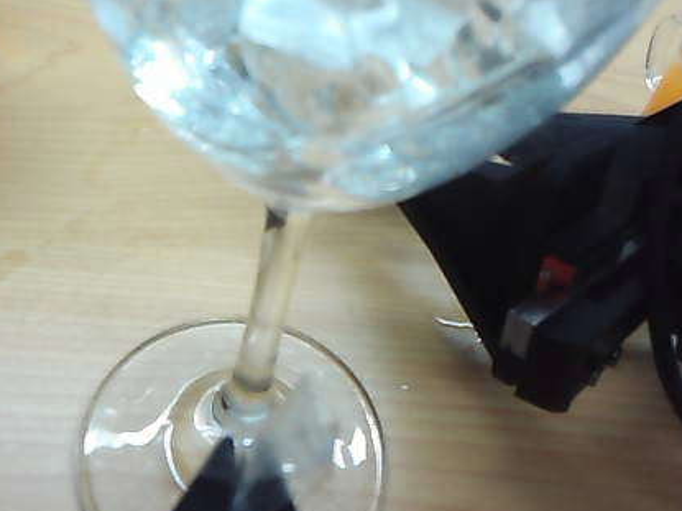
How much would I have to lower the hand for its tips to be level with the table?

The tips are 0.080 m up.

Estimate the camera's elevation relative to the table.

It's 0.171 m up.

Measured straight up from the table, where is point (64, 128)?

Its height is 0.000 m.

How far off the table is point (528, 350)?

It's 0.055 m up.

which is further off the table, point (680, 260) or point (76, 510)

Point (680, 260) is higher.

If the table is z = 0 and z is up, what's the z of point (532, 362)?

Its height is 0.053 m.

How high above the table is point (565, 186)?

Its height is 0.072 m.

